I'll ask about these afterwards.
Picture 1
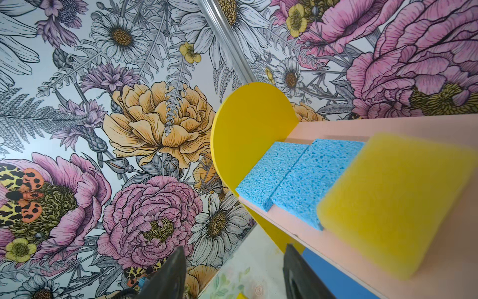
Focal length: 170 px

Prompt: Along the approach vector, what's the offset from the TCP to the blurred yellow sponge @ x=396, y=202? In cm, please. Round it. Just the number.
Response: 4

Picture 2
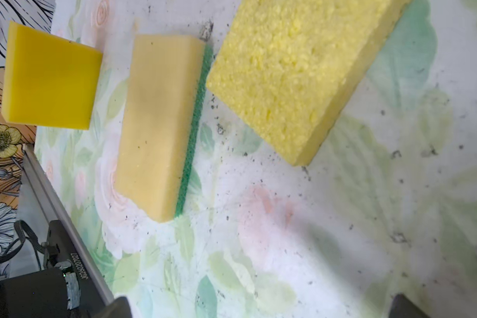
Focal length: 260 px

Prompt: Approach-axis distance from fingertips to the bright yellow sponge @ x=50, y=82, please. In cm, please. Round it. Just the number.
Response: 20

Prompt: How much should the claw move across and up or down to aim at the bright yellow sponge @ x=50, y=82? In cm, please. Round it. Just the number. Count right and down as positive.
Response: [-20, -4]

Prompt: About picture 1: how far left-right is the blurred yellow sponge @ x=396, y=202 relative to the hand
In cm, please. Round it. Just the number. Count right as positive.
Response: 13

